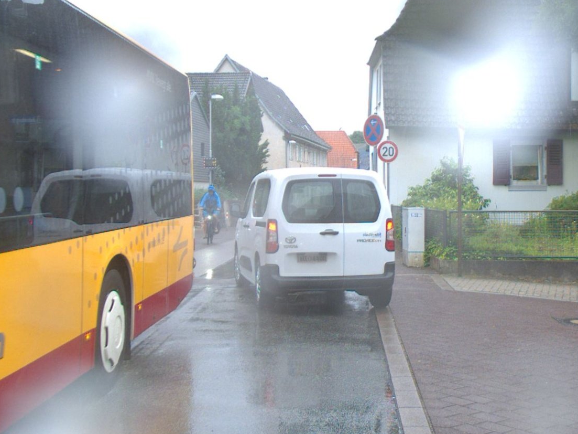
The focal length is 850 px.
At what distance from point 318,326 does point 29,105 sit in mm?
4190

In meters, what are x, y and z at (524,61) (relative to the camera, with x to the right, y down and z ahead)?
(7.26, -4.58, 25.58)

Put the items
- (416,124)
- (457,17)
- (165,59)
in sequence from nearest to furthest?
(165,59) < (416,124) < (457,17)

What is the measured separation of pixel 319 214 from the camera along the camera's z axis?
10.6 m

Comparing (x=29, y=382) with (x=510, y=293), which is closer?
(x=29, y=382)

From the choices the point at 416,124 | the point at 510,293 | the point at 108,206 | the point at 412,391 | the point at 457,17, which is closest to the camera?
the point at 108,206

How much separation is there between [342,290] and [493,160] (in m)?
14.9

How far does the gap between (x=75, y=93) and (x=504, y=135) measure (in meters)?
16.7

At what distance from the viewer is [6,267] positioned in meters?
4.56

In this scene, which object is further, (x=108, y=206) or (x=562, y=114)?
(x=562, y=114)

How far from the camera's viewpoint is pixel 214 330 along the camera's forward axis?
1037 centimetres

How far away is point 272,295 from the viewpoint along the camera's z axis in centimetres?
1061

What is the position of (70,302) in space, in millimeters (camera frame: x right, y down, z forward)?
(-1377, 510, 5515)

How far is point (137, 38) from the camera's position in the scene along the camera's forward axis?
737 cm

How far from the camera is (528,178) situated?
2421cm

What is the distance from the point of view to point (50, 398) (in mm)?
5163

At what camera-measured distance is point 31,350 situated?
4.91 metres

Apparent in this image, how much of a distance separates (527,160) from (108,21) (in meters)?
19.8

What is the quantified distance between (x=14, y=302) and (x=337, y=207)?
631cm

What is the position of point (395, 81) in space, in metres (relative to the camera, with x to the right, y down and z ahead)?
(3.22, -3.89, 25.27)

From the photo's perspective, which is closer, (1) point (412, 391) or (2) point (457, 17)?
(1) point (412, 391)

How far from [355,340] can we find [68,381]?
5.55m

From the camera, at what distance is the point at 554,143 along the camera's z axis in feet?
79.1
